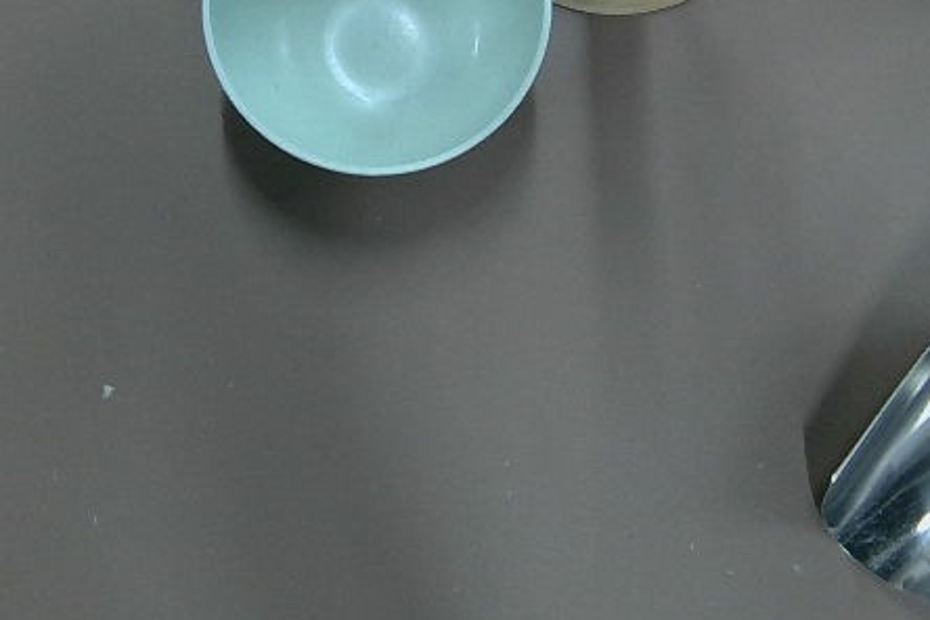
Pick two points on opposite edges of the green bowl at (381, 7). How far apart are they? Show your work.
Real size ≈ 13.4 cm
Opposite edges: (204, 7), (549, 7)
Size in the image = 549 - 204 = 345 px
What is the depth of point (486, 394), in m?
0.409
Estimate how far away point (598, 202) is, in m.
0.420
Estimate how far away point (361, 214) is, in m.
0.419
